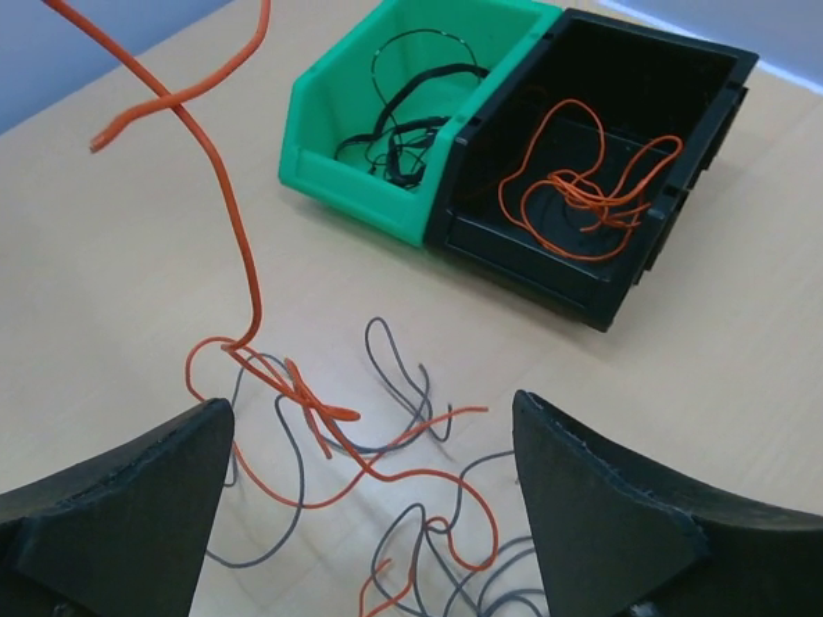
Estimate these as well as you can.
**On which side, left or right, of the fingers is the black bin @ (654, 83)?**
right

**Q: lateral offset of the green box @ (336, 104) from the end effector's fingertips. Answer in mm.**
30 millimetres left

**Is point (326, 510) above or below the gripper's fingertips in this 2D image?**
below

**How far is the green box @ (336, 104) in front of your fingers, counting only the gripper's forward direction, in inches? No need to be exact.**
11 inches

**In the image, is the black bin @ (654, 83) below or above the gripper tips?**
above

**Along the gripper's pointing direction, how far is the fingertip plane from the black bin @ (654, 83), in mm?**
267 millimetres

